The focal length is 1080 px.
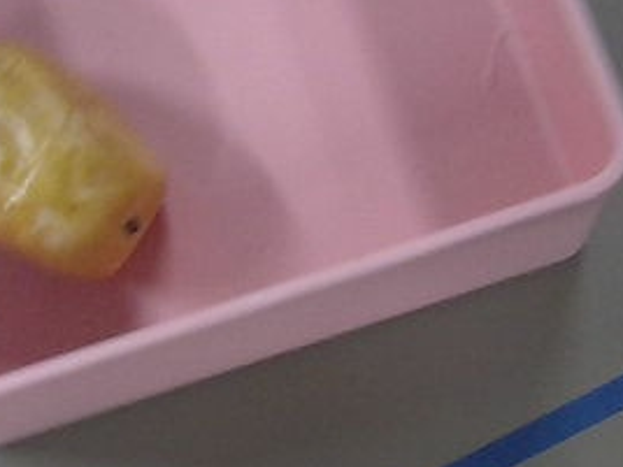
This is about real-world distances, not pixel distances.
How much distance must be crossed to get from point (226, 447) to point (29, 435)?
0.223ft

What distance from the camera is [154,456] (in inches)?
14.11

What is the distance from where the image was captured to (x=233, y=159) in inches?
14.69

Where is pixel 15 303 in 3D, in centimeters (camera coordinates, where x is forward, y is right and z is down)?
(38.0, -9.9, 2.4)

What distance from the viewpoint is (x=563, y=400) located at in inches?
12.97

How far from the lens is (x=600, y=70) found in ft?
0.804

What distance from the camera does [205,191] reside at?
0.373 m

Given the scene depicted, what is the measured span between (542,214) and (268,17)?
0.536ft

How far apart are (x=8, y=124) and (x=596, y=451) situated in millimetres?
204

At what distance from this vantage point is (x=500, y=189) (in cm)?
34.8

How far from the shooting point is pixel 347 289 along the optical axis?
26.9 centimetres

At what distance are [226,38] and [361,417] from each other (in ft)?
0.453

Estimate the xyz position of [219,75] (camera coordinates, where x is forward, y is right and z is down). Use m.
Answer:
(0.381, -0.031, -0.053)

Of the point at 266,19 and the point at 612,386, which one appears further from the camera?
the point at 266,19

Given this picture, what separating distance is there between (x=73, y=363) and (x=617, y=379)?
6.46 inches

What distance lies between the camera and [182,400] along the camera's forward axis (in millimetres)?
360

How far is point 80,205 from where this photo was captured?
0.335 metres

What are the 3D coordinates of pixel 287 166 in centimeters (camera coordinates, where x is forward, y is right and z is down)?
(36.8, -0.8, -2.2)

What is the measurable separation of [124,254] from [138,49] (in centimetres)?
8.2

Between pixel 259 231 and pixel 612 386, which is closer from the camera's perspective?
pixel 612 386

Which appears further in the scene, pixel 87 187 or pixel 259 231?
pixel 259 231
